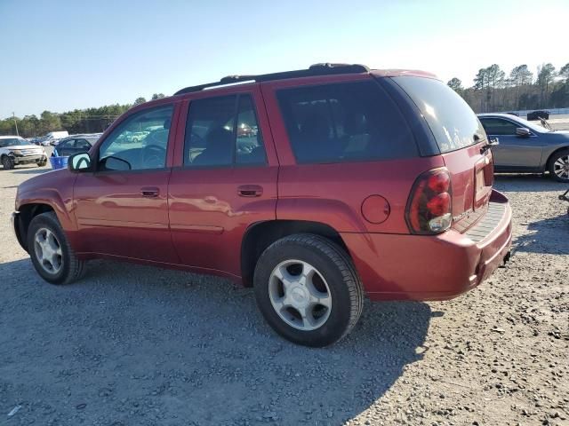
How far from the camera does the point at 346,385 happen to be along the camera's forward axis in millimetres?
2705

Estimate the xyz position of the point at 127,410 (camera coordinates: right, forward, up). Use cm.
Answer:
(-94, 258, -118)

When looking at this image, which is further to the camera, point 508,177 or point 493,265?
point 508,177

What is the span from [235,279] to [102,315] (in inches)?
54.2

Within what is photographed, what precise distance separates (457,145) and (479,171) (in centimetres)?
38

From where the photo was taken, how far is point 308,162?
3.01m

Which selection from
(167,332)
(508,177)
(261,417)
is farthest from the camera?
(508,177)

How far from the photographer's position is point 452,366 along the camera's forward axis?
9.34ft

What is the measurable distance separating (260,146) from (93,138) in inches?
808

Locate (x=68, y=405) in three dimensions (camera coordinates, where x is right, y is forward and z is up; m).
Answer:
(-1.33, 2.66, -1.19)

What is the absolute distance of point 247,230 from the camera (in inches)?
129

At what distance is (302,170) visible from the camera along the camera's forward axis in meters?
3.00

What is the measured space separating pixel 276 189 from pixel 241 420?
1.50 m

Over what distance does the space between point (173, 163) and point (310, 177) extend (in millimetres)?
1365

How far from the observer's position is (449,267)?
264cm

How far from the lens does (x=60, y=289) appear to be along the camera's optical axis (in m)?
4.66

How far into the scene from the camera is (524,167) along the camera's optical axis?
31.5 feet

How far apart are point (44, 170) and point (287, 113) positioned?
72.6ft

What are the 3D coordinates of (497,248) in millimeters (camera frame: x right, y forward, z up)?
(1474, 2988, -243)

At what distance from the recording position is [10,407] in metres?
2.67

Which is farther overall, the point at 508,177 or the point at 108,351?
the point at 508,177

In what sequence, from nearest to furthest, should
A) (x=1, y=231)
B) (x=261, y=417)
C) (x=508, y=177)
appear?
(x=261, y=417), (x=1, y=231), (x=508, y=177)
